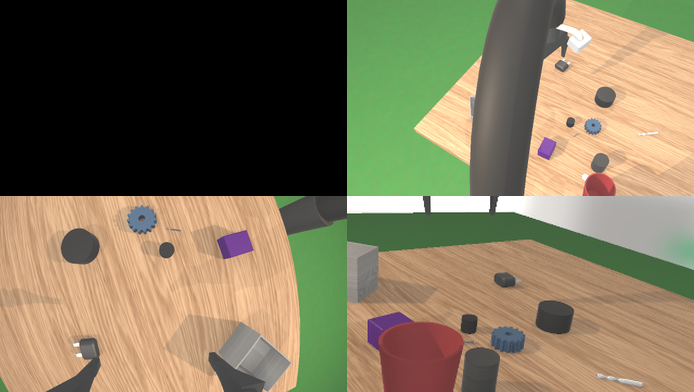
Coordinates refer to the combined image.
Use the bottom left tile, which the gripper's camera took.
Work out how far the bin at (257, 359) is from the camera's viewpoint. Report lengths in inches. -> 13.0 inches
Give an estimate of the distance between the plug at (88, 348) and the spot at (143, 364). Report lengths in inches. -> 4.3 inches
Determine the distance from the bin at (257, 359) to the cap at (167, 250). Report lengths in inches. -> 11.2 inches
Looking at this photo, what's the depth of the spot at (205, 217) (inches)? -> 11.5 inches
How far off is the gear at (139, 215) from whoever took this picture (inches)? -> 10.5 inches
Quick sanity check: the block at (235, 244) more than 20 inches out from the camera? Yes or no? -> no
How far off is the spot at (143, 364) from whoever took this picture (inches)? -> 12.3 inches
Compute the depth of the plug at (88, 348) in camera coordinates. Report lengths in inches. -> 11.0 inches
